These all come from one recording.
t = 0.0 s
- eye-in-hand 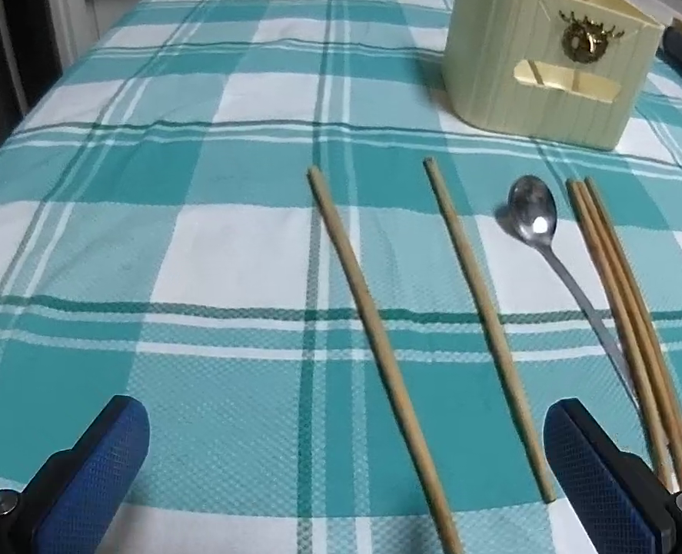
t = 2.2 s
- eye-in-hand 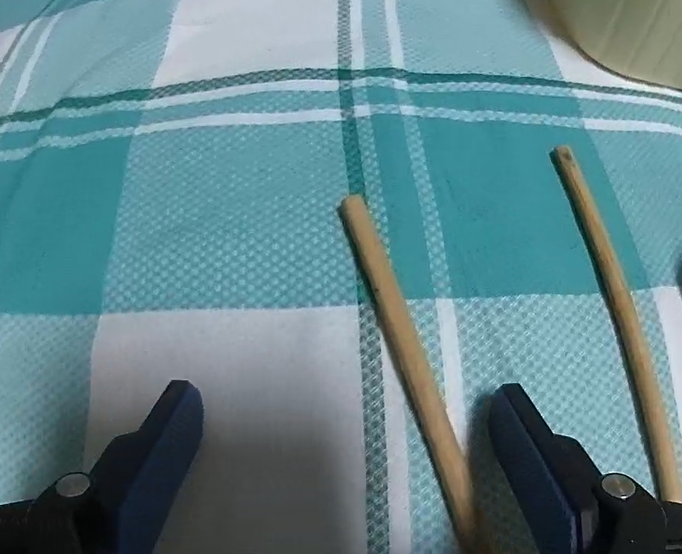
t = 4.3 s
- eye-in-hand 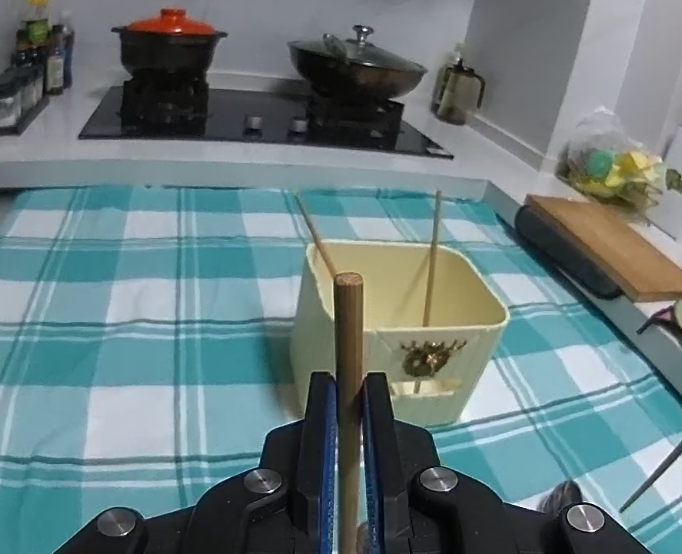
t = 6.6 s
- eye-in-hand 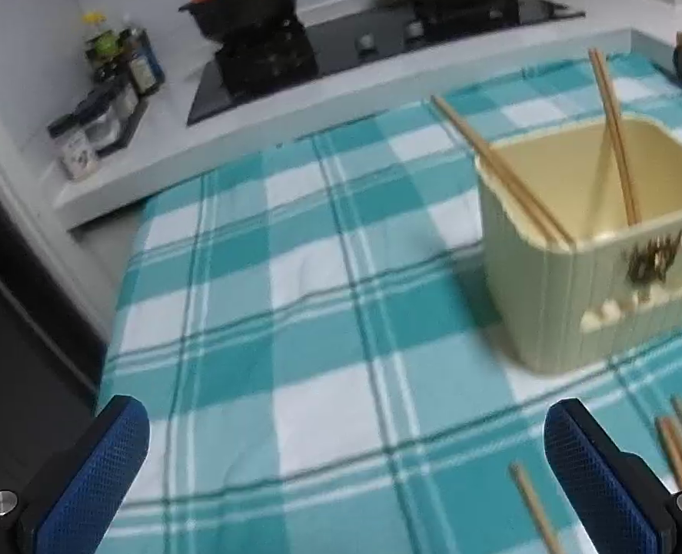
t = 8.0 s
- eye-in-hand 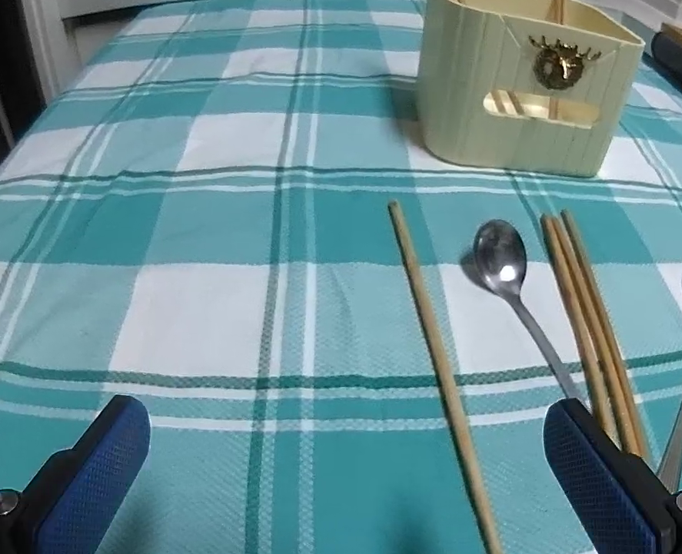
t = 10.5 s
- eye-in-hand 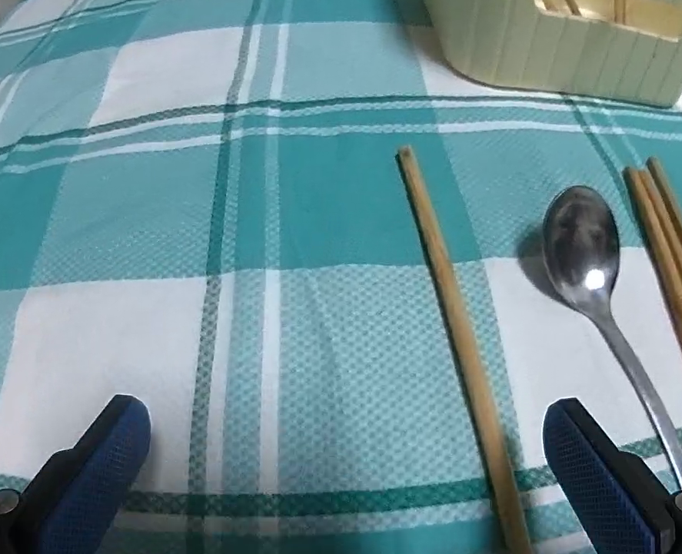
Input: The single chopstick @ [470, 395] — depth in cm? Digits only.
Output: 14
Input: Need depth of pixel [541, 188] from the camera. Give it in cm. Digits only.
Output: 18
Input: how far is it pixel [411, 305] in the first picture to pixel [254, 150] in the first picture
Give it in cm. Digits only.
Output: 16
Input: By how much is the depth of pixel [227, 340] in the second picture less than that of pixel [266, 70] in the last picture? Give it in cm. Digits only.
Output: 10
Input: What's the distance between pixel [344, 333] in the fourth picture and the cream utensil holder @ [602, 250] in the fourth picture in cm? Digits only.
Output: 23
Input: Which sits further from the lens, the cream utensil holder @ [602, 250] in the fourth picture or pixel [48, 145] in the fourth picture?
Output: pixel [48, 145] in the fourth picture
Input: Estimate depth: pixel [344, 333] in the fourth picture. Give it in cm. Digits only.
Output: 40
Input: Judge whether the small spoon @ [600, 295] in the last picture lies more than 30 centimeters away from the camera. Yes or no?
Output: no
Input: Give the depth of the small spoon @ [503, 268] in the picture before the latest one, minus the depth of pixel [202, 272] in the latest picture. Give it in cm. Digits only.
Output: 9
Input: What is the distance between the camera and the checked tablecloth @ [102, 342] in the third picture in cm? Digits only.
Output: 43
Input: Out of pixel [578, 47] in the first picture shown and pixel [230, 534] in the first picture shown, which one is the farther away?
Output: pixel [578, 47] in the first picture shown
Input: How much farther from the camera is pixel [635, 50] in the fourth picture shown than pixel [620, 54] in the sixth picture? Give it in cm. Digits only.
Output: 44
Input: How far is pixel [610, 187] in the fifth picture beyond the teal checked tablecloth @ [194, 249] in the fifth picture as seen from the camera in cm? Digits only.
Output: 7
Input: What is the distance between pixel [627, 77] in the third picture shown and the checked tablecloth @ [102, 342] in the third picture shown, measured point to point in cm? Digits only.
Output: 123
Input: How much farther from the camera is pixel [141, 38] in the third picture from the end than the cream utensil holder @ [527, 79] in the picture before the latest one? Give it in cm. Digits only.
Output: 67
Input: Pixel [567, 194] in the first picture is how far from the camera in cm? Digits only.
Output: 31
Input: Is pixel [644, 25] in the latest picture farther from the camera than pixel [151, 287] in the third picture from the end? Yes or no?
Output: no
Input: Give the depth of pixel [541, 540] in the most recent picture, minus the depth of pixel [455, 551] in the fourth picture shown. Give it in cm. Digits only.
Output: -14
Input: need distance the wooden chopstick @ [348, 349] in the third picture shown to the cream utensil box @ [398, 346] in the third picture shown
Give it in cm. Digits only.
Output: 24
